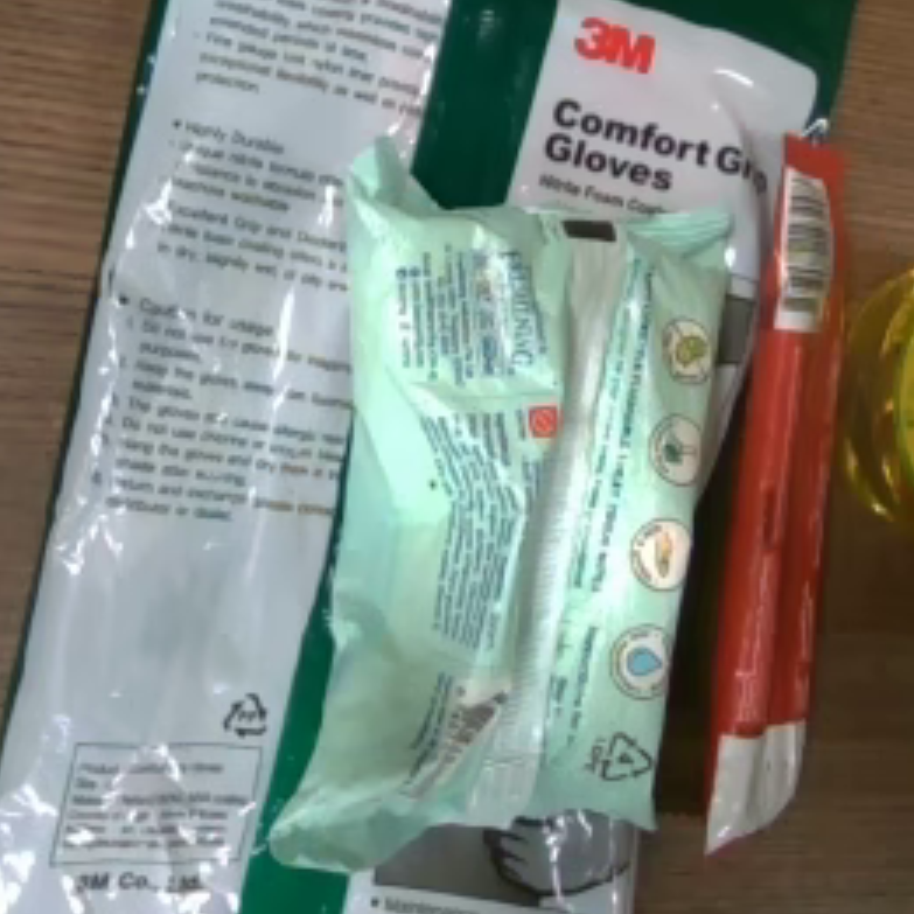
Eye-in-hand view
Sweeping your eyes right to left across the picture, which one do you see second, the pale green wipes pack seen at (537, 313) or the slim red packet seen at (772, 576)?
The pale green wipes pack
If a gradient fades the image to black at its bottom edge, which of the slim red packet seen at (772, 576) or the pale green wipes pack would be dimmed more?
The slim red packet
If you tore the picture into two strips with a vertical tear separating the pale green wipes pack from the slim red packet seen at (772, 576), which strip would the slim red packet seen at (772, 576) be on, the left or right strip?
Right
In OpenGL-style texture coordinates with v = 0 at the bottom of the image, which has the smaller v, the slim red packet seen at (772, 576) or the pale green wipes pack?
The slim red packet
